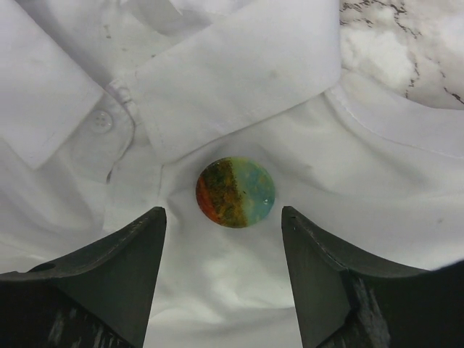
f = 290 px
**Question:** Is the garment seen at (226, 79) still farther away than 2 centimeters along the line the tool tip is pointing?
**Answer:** yes

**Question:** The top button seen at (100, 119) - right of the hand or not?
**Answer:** no

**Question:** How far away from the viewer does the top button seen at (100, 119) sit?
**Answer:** 15.4 centimeters

